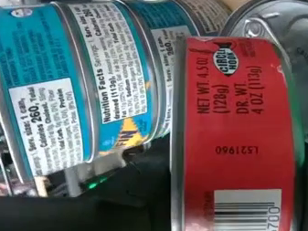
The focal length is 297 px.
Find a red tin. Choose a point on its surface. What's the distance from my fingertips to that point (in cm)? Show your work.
Where the fingertips would meet: pixel (224, 145), depth: about 11.0 cm
Red tin: pixel (236, 141), depth: about 7.4 cm
Ahead = object depth - fingertip depth = 7.4 - 11.0 = -3.6 cm
Right of the fingertips: about 0.0 cm
Down from the fingertips: about -0.7 cm
Straight-line distance = sqrt(ahead^2 + right^2 + down^2) = sqrt((-3.6)^2 + 0.0^2 + (-0.7)^2) = 3.7 cm
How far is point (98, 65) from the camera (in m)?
0.122
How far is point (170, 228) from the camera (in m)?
0.080
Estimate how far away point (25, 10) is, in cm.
12.7
